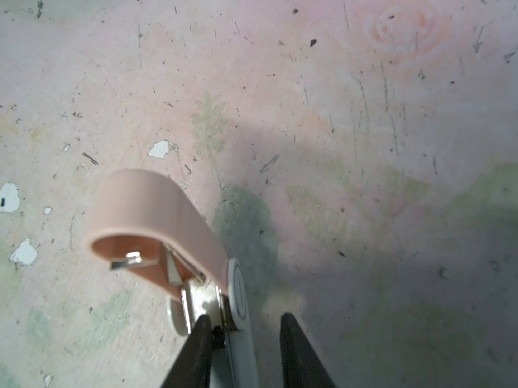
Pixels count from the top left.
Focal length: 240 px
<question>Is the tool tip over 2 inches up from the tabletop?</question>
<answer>nope</answer>
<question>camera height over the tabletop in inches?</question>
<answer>around 4.7 inches</answer>
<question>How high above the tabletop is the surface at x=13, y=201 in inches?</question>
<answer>around 0.0 inches</answer>
